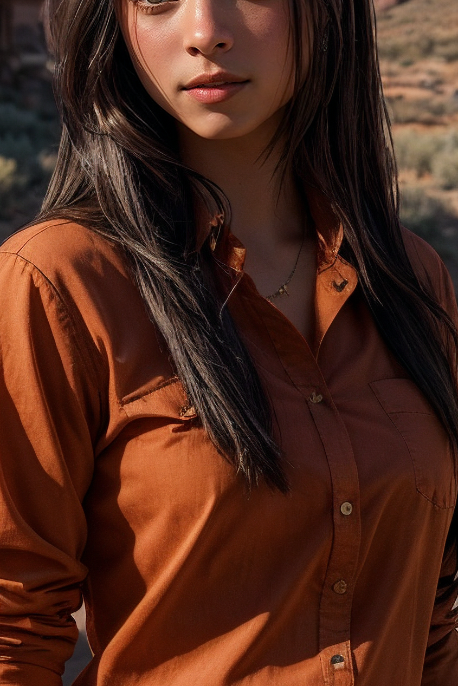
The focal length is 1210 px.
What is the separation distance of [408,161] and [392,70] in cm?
2368

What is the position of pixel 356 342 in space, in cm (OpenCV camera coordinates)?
(19, 0, 177)

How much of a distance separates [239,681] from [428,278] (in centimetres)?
79

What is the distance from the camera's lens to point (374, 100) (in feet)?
6.32

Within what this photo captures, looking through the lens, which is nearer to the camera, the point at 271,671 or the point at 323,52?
the point at 271,671

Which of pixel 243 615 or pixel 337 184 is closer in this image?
pixel 243 615

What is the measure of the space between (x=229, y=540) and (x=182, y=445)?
0.13 metres

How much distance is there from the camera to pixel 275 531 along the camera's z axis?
151cm

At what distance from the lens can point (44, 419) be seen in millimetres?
1425

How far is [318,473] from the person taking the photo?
5.01 feet

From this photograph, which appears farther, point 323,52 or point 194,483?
point 323,52

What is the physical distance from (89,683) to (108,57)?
0.85 m

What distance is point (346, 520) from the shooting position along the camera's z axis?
5.00ft

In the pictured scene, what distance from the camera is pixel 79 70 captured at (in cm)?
174

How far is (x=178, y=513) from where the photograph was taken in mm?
1464

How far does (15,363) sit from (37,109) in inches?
974

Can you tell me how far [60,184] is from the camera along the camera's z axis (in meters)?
1.74

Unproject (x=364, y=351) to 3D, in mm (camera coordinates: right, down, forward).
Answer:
(195, 12, 1743)

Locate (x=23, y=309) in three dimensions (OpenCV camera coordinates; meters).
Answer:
(-0.24, -0.04, 1.44)

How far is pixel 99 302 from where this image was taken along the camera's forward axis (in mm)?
1486

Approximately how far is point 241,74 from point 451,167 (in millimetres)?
18383
